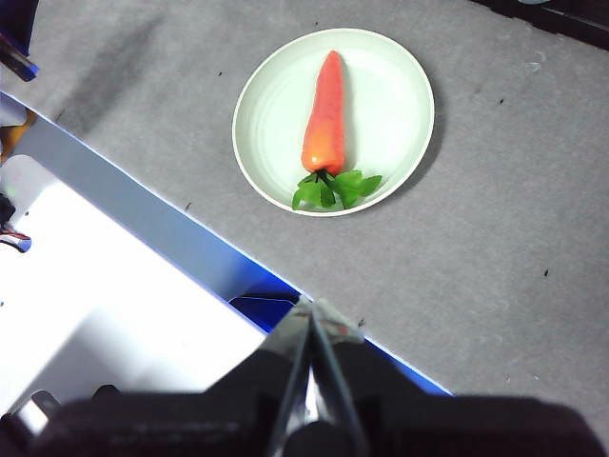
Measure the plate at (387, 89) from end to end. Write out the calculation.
True span ≈ 19.5 cm
Opposite edges: (233, 122), (432, 122)
Span in the image = 432 - 233 = 199 px
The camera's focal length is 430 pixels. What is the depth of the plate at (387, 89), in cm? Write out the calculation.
Distance from the camera = focal length · true span / span in the image = 430 · 19.5 / 199 = 42.1 cm
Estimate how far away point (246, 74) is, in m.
0.48
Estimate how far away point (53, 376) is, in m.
0.45
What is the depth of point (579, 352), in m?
0.34
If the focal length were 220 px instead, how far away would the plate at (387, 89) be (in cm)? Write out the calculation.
Distance from the camera = focal length · true span / span in the image = 220 · 19.5 / 199 = 21.6 cm
